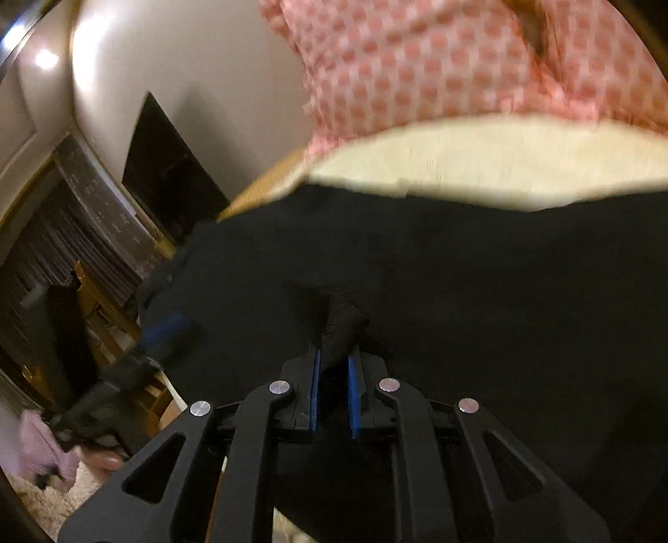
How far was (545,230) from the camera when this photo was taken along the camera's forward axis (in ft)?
0.385

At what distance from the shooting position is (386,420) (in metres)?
0.068

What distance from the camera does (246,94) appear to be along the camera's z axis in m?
0.599

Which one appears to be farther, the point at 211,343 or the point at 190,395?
the point at 211,343

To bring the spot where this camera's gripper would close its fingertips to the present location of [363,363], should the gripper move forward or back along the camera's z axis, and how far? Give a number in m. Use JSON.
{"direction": "back", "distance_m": 0.032}

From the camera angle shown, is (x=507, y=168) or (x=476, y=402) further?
(x=507, y=168)

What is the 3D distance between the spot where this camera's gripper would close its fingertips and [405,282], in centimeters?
6.0

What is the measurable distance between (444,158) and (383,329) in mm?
204

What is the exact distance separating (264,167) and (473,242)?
82.9 centimetres

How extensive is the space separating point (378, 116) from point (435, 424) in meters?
0.426

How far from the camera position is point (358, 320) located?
0.117m

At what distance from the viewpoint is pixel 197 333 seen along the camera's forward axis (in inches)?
9.01

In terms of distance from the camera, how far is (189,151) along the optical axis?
680 mm

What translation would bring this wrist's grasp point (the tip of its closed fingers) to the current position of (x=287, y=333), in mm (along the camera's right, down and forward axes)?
(-33, 7, 48)

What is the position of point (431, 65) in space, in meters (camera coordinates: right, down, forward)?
(0.137, -0.288, 0.256)

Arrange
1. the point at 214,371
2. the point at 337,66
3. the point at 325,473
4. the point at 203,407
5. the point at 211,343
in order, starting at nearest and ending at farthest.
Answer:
the point at 203,407 < the point at 325,473 < the point at 214,371 < the point at 211,343 < the point at 337,66

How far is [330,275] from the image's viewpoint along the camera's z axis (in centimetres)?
19.8

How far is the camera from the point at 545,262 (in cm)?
10.7

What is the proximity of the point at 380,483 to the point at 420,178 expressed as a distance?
0.804 ft

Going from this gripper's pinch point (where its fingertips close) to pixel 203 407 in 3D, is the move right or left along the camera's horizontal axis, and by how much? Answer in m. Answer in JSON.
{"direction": "left", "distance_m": 0.043}

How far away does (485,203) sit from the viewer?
0.164 m

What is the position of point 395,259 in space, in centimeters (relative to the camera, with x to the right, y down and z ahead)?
(4.2, -0.8, 17.4)

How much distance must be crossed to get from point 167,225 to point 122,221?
123.6 centimetres

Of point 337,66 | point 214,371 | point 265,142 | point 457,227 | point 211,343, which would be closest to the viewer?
point 457,227

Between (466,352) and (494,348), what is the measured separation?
1.4cm

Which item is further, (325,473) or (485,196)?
(485,196)

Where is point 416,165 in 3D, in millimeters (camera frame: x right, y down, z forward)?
(92, -117, 258)
